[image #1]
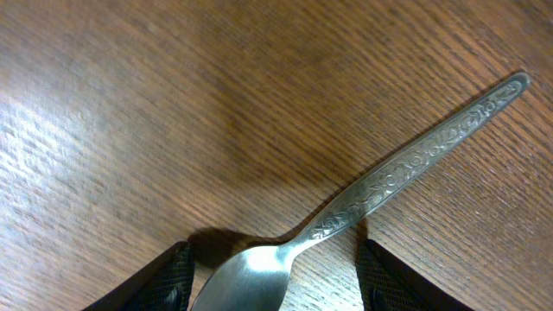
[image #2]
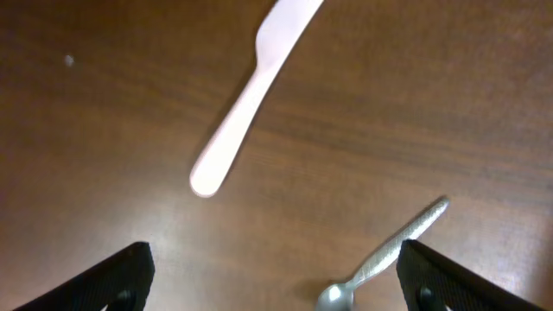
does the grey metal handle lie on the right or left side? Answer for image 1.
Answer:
Right
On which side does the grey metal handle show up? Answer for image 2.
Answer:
Right
